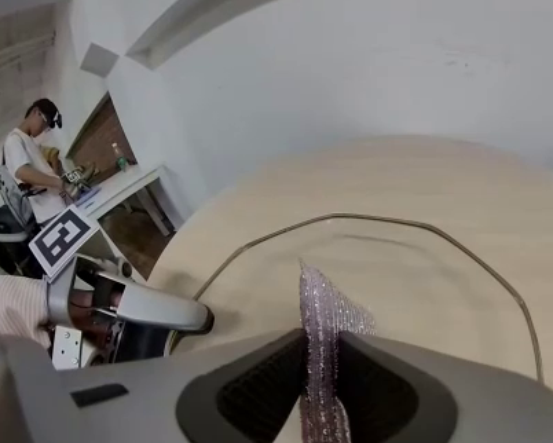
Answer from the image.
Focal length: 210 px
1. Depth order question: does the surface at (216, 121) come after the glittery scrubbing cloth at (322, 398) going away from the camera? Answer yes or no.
Yes
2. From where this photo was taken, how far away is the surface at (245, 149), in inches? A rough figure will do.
Approximately 43 inches
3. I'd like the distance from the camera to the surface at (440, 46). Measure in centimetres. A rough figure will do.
Approximately 40 centimetres
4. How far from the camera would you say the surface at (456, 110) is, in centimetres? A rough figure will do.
Approximately 49 centimetres
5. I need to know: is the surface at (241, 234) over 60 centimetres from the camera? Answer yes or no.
No
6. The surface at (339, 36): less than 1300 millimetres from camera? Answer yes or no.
Yes
